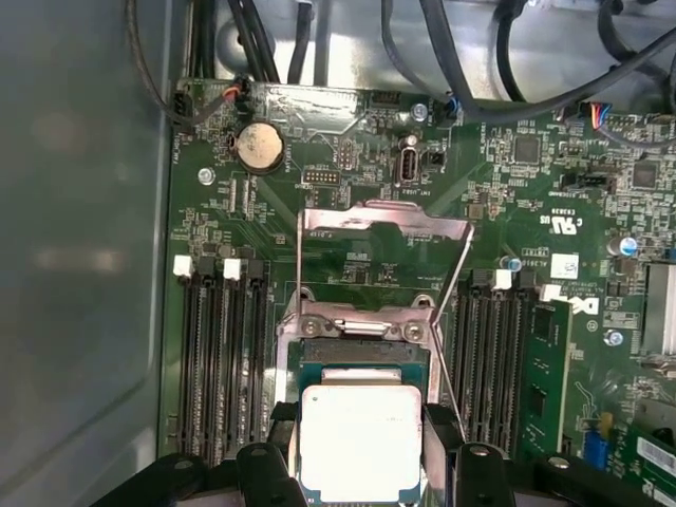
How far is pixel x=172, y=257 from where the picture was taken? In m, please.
0.190 m
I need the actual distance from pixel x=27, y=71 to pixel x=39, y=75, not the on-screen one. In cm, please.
0.4 cm
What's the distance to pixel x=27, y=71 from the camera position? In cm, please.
9.8 cm
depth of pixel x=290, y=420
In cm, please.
12.8 cm
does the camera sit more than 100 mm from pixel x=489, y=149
Yes
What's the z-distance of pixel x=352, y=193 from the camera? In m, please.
0.193 m
